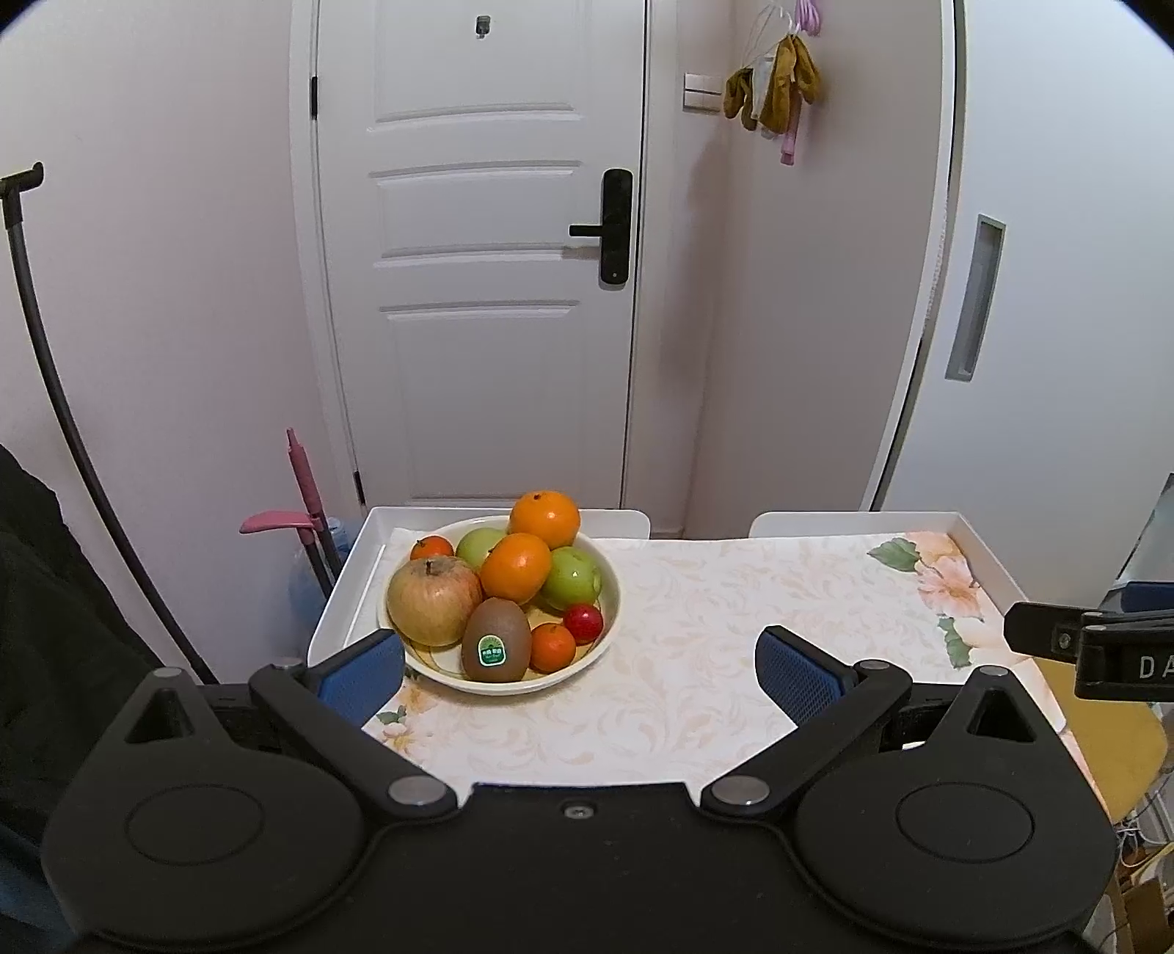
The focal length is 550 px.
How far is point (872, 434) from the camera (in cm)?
57.8
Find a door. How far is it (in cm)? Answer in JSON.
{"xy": [483, 249], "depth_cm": 113.8}
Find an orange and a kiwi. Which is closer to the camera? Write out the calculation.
Orange: pixel (545, 519), depth: about 44.4 cm
Kiwi: pixel (495, 641), depth: about 36.0 cm
Comparison: 36.0 < 44.4
Answer: kiwi
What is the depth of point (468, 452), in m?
1.437
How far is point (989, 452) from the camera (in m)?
0.566
